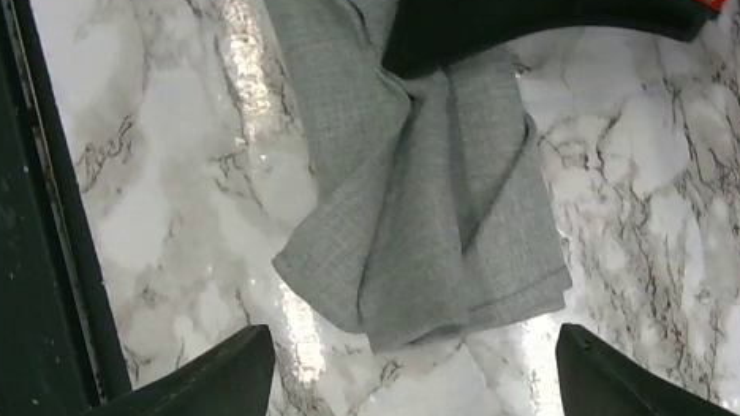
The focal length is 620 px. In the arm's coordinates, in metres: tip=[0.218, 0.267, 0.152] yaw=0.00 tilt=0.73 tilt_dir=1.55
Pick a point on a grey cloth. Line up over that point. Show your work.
Grey cloth: pixel (427, 242)
Spot straight below the gripper: (418, 266)
Offset right in the image: about 0.004 m
Offset up in the image: about 0.010 m
Image right, in the arm's axes = (cos(yaw), sin(yaw)) = (cos(0.00), sin(0.00)) = (1.000, 0.000)
Image up, in the arm's axes = (-sin(yaw), cos(yaw)) = (0.000, 1.000)
Move = offset right * image right + offset up * image up = 0.004 * (1.000, 0.000) + 0.010 * (0.000, 1.000) = (0.004, 0.010) m
New position = tip + move = (0.218, 0.267) + (0.004, 0.010) = (0.222, 0.277) m
Distance to move = sqrt(0.004^2 + 0.010^2) = 0.011 m
Lined up before the move (within 0.02 m)? 0.011 < 0.02, so yes
